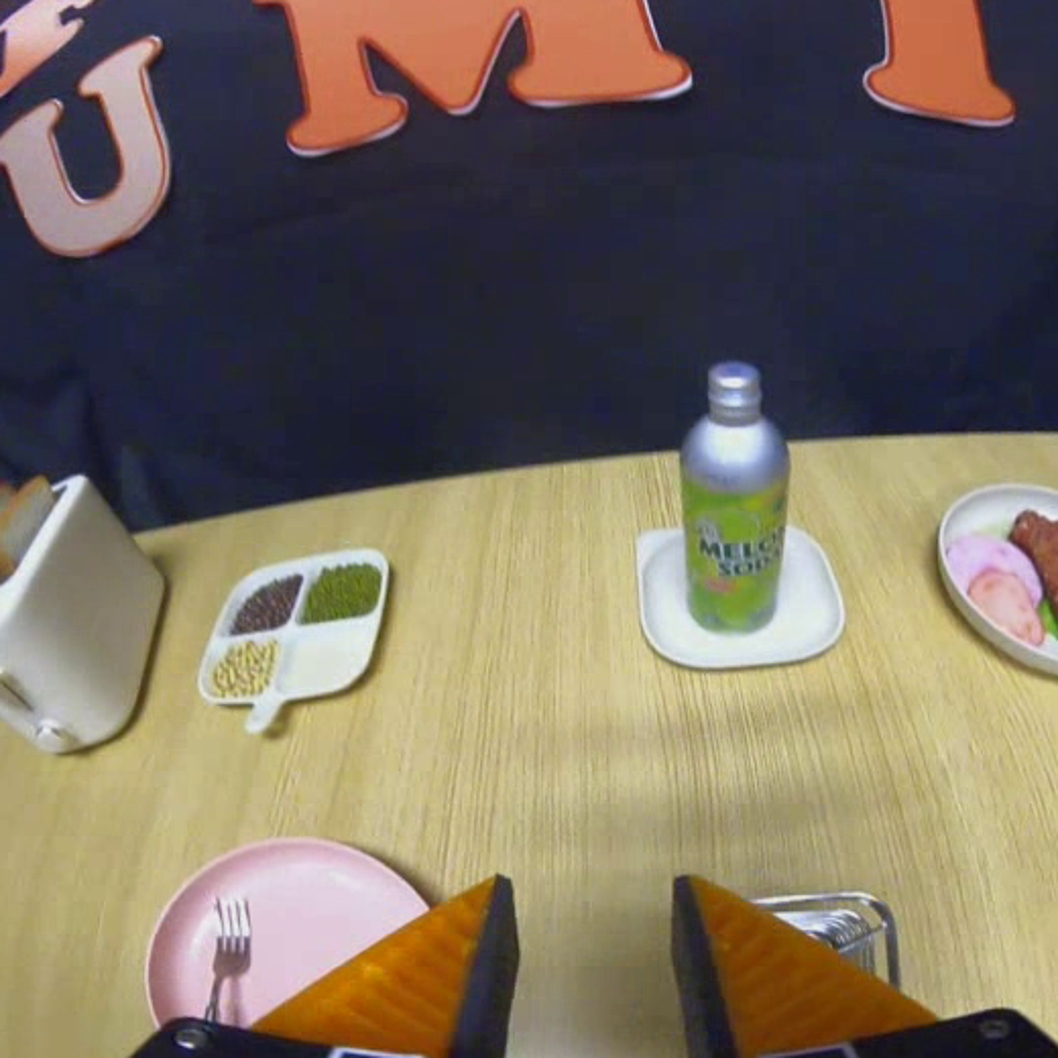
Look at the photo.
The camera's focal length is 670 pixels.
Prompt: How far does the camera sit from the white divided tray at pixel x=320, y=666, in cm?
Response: Somewhere near 45.9cm.

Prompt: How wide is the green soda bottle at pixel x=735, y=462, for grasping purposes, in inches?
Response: 2.2in or so.

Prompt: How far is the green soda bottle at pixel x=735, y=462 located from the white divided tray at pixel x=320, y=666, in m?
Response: 0.330m or so.

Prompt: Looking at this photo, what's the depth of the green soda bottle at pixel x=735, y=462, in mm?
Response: Estimated at 330mm.

